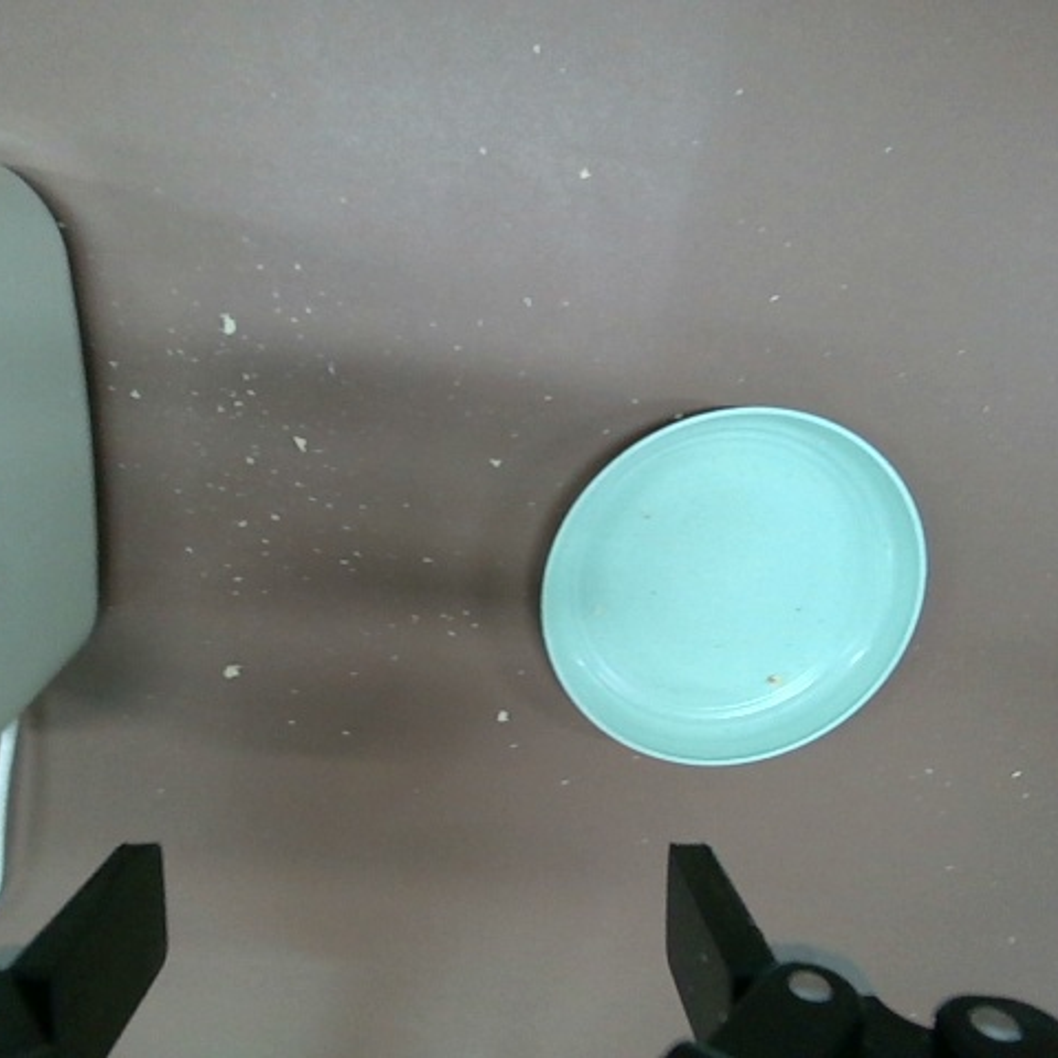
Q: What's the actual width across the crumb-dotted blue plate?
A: Looks like 8.0 inches.
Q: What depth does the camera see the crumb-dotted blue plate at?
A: 18.0 inches, roughly.
